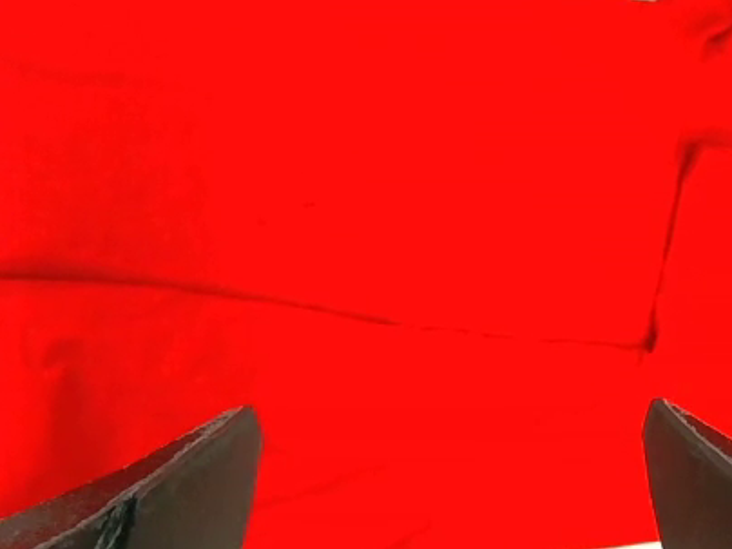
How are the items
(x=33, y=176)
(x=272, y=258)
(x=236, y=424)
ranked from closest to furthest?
1. (x=236, y=424)
2. (x=33, y=176)
3. (x=272, y=258)

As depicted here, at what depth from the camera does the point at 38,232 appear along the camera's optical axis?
281 millimetres

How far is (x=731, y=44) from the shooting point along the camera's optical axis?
460 millimetres

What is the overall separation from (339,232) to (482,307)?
90mm

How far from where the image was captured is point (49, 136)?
11.11 inches

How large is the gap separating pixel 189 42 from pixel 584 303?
248 millimetres

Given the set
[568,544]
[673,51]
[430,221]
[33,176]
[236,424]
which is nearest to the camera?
[236,424]

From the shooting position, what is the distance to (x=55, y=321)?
0.926ft

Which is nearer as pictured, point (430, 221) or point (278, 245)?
point (278, 245)

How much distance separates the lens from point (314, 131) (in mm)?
329

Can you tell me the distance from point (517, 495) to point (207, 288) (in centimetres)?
20.4

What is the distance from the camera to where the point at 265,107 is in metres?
0.319

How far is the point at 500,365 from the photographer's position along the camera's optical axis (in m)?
0.379

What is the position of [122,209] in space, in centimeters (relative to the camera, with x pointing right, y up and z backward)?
(-9.4, 2.5, -29.4)

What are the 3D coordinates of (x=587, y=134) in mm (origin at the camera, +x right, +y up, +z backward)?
(128, 81, -404)

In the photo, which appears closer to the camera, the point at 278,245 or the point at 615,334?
the point at 278,245

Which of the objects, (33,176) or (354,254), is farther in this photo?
(354,254)

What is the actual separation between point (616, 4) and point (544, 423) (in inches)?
9.84

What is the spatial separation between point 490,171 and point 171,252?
167 millimetres

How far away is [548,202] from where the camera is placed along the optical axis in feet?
1.284

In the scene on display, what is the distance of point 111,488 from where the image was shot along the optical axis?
100mm

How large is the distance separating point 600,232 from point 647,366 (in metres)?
0.094

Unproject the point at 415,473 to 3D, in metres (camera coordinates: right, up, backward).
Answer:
(0.025, -0.101, -0.354)
